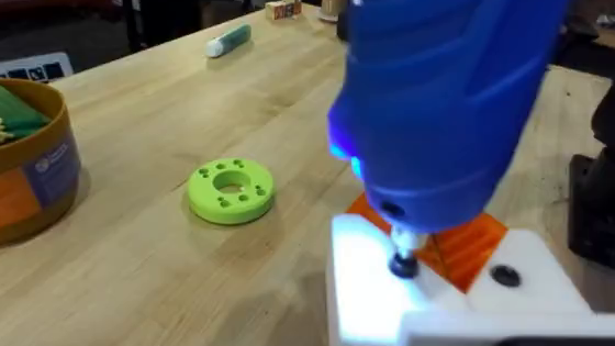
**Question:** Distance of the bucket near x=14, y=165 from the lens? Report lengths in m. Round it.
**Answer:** 0.31 m or so.

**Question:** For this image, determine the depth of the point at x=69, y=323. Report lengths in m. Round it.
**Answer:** Somewhere near 0.30 m.

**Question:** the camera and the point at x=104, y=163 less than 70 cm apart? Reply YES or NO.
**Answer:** YES.

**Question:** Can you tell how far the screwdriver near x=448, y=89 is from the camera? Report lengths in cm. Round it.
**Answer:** 10 cm.

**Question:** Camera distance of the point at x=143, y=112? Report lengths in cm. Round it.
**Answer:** The camera is 55 cm from the point at x=143, y=112.

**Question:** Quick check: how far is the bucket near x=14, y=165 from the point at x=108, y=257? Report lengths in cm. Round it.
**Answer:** The distance is about 10 cm.

